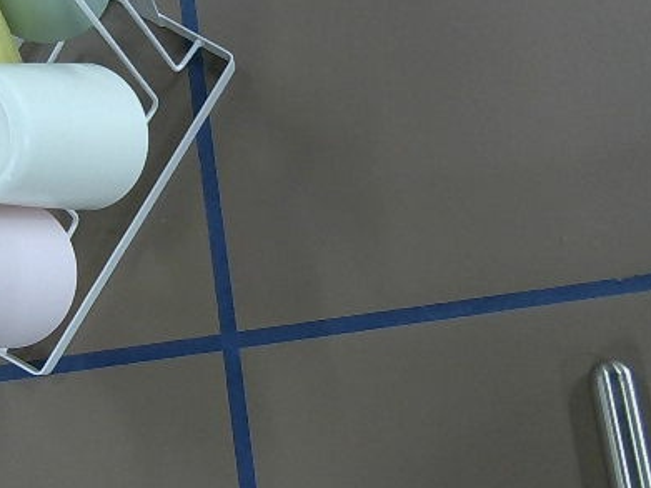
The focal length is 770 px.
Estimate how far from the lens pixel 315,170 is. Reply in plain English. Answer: About 47.9 centimetres from the camera.
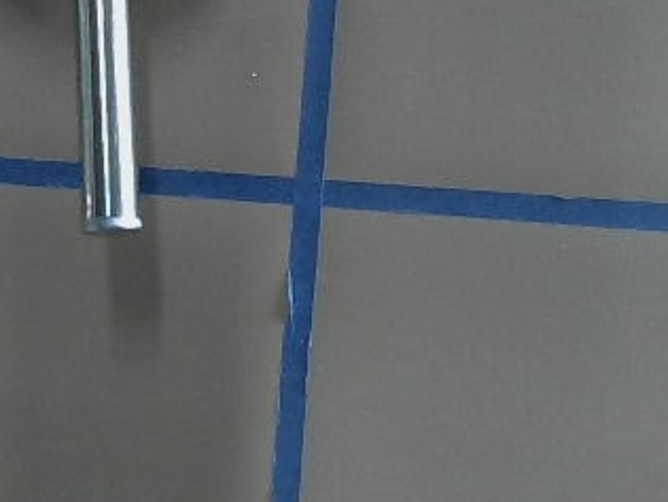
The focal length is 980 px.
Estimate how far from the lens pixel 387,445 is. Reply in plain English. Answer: About 35.6 centimetres from the camera.
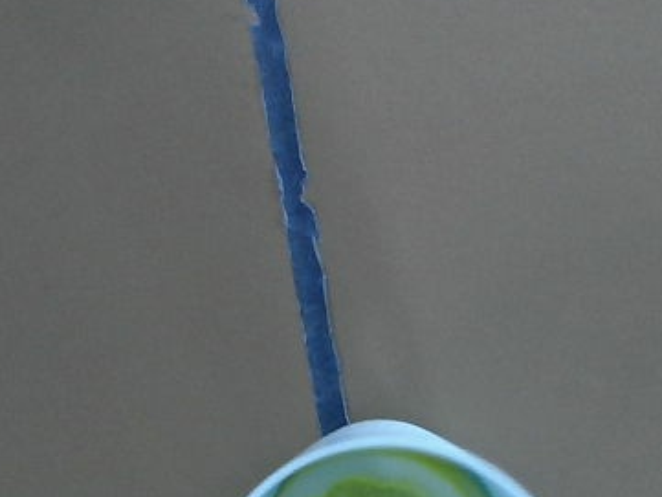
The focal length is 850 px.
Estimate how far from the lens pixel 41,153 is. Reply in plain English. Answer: About 26.2 centimetres from the camera.
